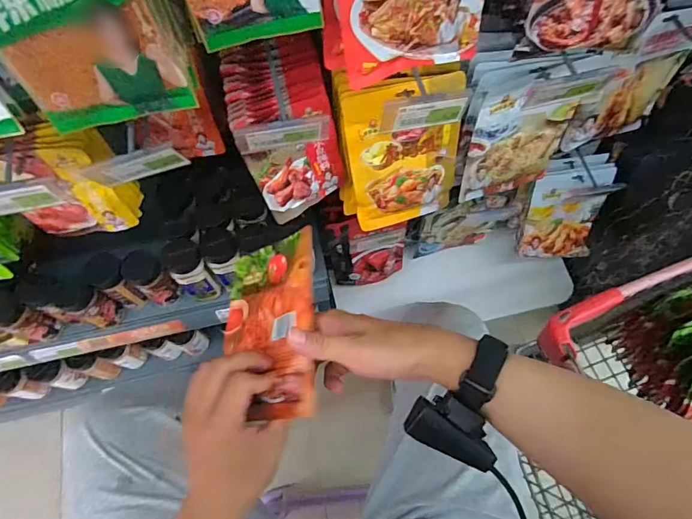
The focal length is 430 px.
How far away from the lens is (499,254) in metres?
1.147

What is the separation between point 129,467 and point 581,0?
714mm

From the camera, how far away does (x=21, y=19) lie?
0.340m

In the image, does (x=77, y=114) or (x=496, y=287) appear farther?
(x=496, y=287)

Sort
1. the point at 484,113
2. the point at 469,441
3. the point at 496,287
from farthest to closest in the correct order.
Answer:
1. the point at 496,287
2. the point at 484,113
3. the point at 469,441

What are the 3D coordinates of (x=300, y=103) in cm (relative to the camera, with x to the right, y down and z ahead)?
(-5.5, -18.8, 51.2)

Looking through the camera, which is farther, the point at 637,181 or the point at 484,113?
the point at 637,181

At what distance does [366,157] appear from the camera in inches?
22.71

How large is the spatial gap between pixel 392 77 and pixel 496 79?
0.138m

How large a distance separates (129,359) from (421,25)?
0.818 meters

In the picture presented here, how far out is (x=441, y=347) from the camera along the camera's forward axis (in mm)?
352

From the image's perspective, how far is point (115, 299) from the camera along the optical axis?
0.701 meters

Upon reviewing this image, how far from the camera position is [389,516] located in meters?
0.500

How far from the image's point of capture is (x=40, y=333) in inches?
27.71

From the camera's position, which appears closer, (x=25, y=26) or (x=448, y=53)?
(x=25, y=26)

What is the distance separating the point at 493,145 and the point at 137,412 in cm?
61.0

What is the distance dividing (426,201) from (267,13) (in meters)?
0.354

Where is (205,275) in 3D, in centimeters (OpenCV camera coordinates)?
(-22.5, 2.6, 68.5)

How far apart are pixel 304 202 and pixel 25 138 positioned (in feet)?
1.120

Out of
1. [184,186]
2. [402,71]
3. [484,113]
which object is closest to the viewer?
[402,71]

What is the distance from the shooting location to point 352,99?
508 mm

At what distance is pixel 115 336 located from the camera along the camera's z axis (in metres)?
0.768

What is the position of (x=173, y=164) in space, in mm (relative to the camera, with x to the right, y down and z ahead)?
(-189, -104, 466)
